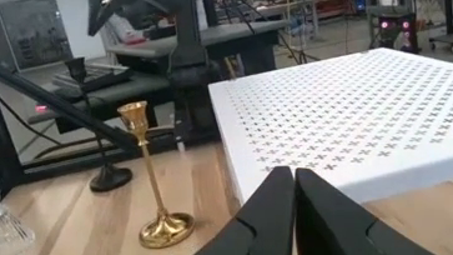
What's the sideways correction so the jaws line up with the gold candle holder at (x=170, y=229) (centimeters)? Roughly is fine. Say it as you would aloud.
Eleven centimetres left.

